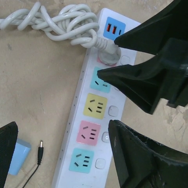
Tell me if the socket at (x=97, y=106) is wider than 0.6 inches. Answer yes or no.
yes
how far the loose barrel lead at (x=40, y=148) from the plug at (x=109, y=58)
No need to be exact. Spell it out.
seven inches
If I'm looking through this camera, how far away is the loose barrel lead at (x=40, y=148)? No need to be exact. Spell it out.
ten inches
